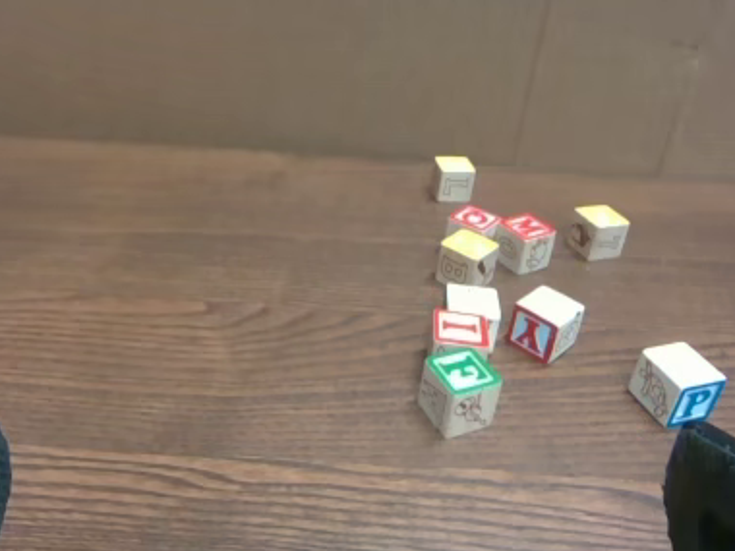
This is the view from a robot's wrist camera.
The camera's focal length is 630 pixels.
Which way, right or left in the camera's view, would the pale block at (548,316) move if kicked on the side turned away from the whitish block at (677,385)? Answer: Right.
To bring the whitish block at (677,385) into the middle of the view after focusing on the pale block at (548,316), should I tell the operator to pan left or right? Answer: Right.
